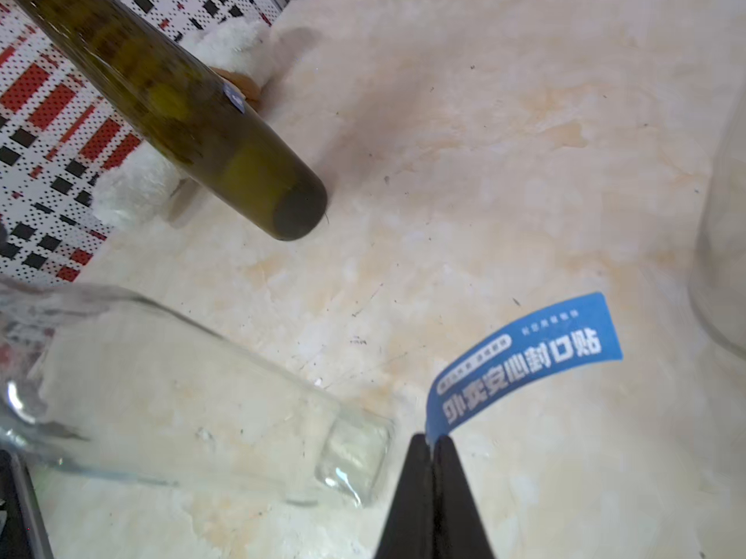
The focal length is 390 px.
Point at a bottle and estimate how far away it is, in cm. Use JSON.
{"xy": [189, 113], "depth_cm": 29.2}
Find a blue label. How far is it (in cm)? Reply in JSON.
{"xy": [560, 338], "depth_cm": 9.7}
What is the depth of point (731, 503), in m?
0.19
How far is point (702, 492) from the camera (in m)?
0.20
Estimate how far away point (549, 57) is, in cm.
37.8
